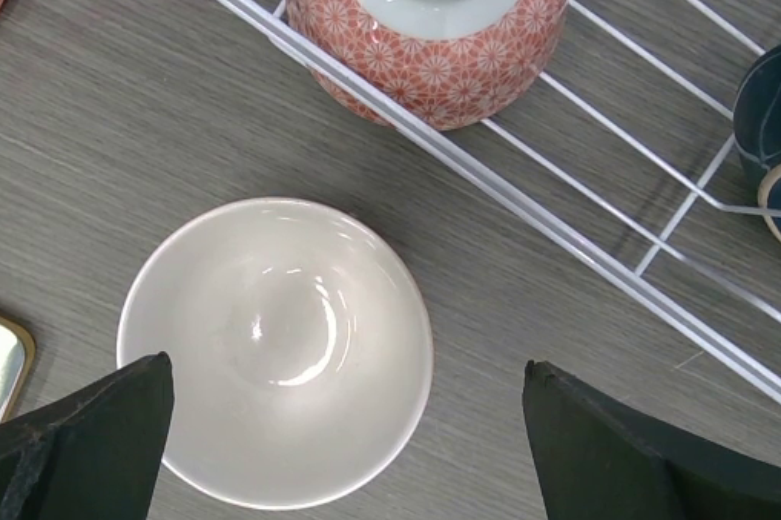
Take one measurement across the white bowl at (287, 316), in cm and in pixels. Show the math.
Physical size ≈ 11.5 cm
Edges: (213, 210), (346, 493)
Size in the image = sqrt((346 - 213)^2 + (493 - 210)^2) = 313 px
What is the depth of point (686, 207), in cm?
25.8
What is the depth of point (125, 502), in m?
0.12
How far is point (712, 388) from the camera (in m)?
0.29
